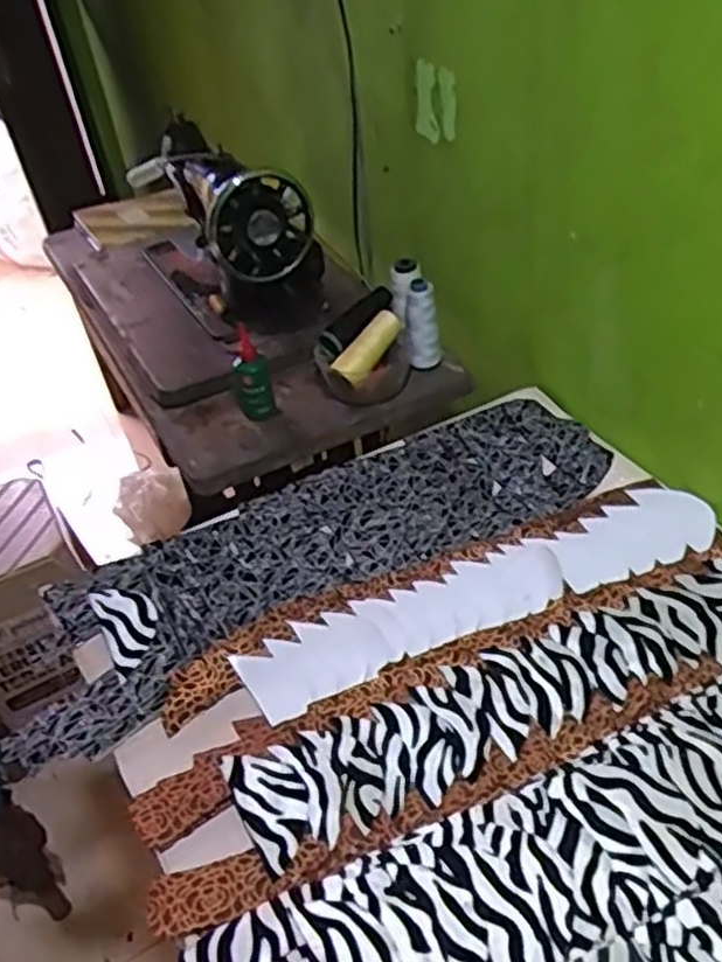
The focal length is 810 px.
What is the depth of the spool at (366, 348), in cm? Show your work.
Edges: (398, 318), (342, 378)
Physical span ≈ 10.3 cm
Span in pixels = √((398 − 342)² + (378 − 318)²) = 82 px
Depth = focal length × physical span ÷ span in pixels = 810 × 10.3 ÷ 82 = 101.7 cm
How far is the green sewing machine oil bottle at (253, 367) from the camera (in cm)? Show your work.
Edges: (239, 324), (262, 422)
Physical span ≈ 12.4 cm
Span in pixels = √((262 − 239)² + (422 − 324)²) = 101 px
Depth = focal length × physical span ÷ span in pixels = 810 × 12.4 ÷ 101 = 99.4 cm
